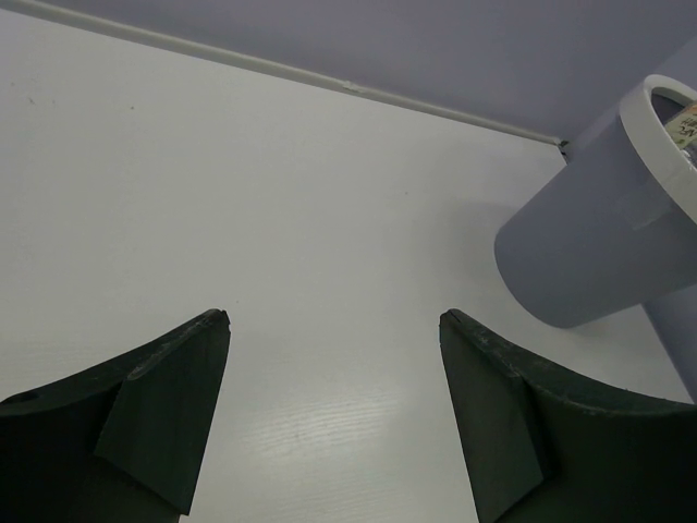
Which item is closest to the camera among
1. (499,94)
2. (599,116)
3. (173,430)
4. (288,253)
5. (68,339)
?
(173,430)

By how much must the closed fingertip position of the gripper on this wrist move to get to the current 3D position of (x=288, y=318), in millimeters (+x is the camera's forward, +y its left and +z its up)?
(294, 60, -37)

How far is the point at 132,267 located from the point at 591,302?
0.536 metres

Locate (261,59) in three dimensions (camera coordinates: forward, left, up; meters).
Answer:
(0.629, 0.133, 0.309)

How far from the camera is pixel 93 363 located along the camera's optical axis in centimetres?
34.8

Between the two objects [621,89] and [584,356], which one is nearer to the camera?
[584,356]

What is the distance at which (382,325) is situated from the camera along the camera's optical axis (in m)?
0.490

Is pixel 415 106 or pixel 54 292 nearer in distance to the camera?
pixel 54 292

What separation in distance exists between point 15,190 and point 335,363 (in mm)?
344

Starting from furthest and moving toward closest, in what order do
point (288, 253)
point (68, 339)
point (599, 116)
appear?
point (599, 116), point (288, 253), point (68, 339)

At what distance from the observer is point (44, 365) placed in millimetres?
333

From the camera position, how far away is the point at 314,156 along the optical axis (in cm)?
57.2

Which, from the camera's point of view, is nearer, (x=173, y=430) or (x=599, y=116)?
(x=173, y=430)

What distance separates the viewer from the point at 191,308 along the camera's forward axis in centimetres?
40.5

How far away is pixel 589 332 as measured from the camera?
0.645m

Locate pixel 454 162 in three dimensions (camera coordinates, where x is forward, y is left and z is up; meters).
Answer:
(0.706, -0.171, 0.174)

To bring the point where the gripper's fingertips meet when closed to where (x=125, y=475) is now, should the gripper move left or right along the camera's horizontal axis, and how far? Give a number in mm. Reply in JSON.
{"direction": "left", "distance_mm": 37}

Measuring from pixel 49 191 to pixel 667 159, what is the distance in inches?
23.23

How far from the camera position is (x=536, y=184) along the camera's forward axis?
30.90 inches

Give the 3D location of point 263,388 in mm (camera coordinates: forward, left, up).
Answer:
(399, 83, -113)

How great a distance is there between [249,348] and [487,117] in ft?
2.187

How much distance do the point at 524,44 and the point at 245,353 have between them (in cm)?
66.0

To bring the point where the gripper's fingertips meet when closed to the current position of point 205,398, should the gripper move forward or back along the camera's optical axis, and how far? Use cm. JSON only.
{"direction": "back", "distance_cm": 2.6}

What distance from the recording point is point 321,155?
580 millimetres

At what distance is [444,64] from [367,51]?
140 mm

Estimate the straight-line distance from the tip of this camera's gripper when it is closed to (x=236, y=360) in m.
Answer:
0.281

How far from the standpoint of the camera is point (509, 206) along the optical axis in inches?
28.07
